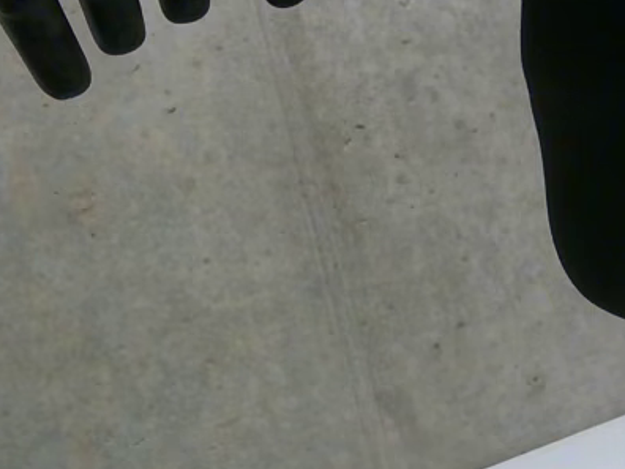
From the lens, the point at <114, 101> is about 66.5 cm away.
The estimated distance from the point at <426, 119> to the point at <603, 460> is 42.8 cm.
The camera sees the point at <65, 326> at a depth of 63.9 cm.
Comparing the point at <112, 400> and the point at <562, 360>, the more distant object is the point at <562, 360>.
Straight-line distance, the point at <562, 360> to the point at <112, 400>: 53.4 cm.
